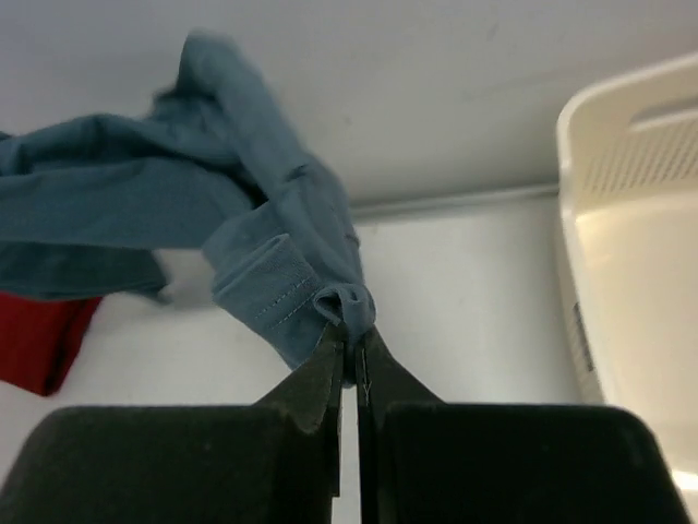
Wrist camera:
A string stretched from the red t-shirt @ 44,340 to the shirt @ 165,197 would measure 22 in.
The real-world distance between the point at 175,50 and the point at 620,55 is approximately 16 in.
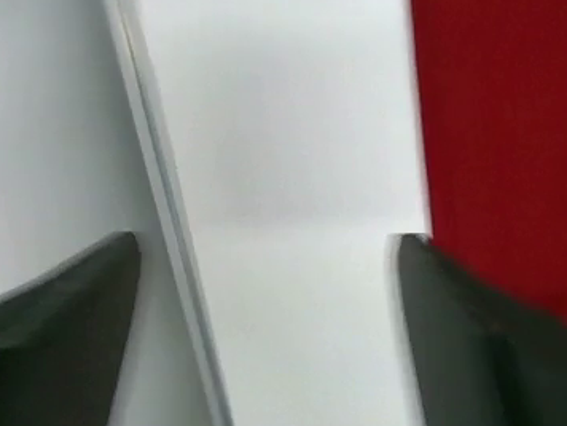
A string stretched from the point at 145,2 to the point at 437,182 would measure 8 in.
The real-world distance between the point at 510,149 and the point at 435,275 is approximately 8 in.
